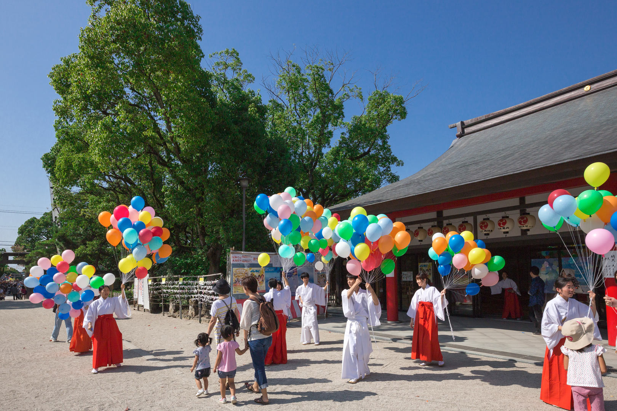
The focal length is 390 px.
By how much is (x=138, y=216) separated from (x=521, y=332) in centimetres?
873

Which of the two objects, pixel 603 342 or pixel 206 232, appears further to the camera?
pixel 206 232

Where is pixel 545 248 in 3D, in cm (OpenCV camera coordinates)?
(621, 112, 1015)

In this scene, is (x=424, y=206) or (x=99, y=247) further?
(x=99, y=247)

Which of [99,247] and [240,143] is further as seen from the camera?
[99,247]

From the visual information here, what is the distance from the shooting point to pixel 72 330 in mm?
9375

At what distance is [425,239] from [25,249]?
5750 centimetres

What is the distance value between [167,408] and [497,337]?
6.92m

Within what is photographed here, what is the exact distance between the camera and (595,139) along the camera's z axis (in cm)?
699

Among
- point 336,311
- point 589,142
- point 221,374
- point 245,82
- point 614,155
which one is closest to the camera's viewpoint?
point 221,374

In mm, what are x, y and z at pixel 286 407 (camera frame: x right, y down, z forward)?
(-261, 2365, 4535)

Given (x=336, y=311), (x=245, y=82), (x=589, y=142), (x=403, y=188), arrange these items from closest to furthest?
1. (x=589, y=142)
2. (x=403, y=188)
3. (x=336, y=311)
4. (x=245, y=82)

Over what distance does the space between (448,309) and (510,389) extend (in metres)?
7.06

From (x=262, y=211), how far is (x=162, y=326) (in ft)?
23.0

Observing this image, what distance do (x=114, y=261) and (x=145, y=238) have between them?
61.0 feet

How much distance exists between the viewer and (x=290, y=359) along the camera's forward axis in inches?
280

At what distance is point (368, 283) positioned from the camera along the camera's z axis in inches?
232

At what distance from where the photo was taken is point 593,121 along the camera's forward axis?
29.6ft

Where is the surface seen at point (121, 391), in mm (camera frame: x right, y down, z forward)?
(-2561, 2546, 5312)

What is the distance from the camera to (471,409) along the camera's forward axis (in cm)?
434

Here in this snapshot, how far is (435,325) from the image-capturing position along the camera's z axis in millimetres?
6434

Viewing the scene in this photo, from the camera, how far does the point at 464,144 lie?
13719 mm

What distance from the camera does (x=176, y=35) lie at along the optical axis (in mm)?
13016
